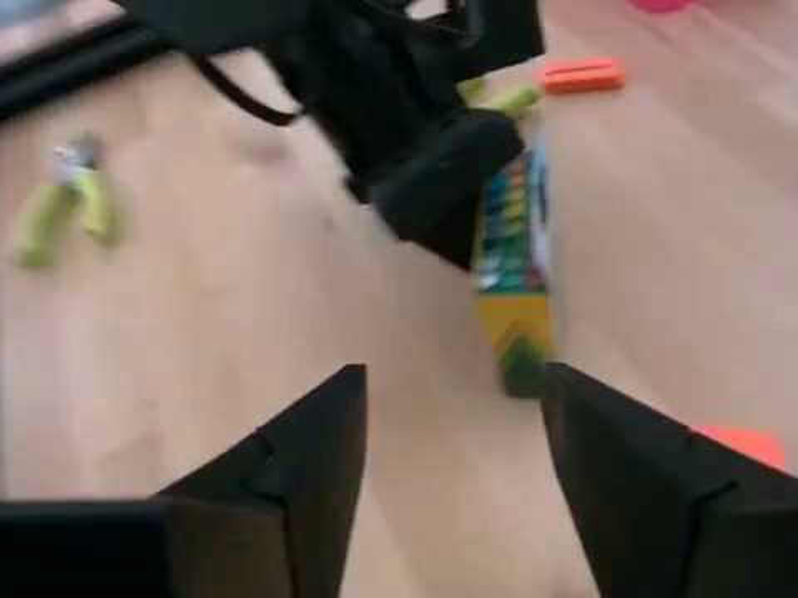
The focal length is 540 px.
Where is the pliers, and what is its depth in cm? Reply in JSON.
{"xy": [77, 183], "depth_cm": 39.6}
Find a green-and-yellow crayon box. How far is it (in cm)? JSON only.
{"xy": [509, 263], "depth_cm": 20.3}
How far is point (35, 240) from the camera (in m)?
0.374
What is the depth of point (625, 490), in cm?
7.3
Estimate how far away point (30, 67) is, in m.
0.495
